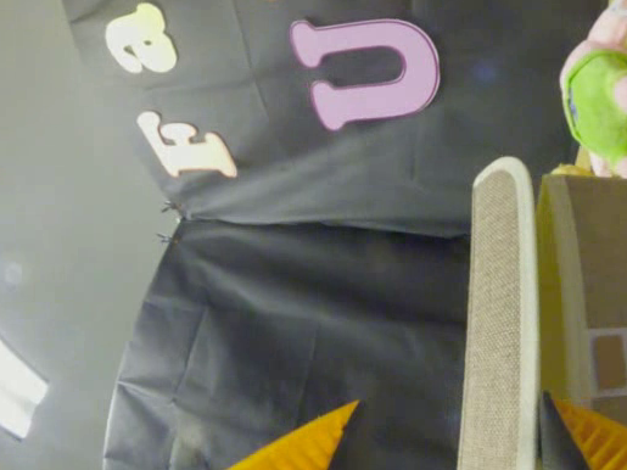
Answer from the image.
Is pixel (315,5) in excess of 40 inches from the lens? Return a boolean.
false
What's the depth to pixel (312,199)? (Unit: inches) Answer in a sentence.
The distance from the camera to pixel (312,199) is 48.9 inches.
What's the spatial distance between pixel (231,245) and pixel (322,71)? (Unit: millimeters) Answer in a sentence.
The real-world distance between pixel (231,245) and pixel (322,71) is approximately 726 millimeters.
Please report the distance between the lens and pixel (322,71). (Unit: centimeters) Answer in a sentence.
Pixel (322,71) has a depth from the camera of 87.0 centimeters.
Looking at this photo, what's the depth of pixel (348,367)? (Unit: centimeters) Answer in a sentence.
Pixel (348,367) appears at a camera distance of 90.1 centimeters.
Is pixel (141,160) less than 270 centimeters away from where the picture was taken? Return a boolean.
true
